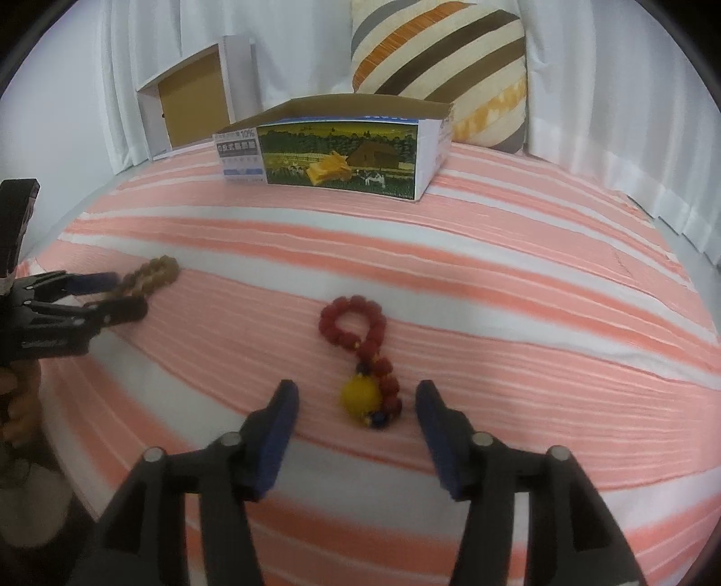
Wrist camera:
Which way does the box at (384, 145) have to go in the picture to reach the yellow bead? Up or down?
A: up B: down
B
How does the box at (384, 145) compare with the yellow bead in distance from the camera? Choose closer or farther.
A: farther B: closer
A
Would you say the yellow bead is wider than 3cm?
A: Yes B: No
B
